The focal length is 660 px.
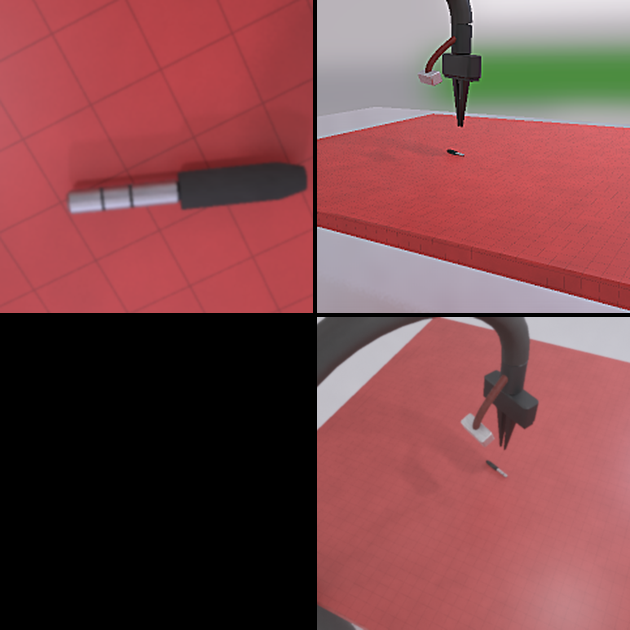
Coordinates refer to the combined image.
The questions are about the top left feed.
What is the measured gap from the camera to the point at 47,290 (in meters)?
0.19

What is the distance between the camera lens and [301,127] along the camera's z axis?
0.18 meters

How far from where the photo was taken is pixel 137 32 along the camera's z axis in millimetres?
168

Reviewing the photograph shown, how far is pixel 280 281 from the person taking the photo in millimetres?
192
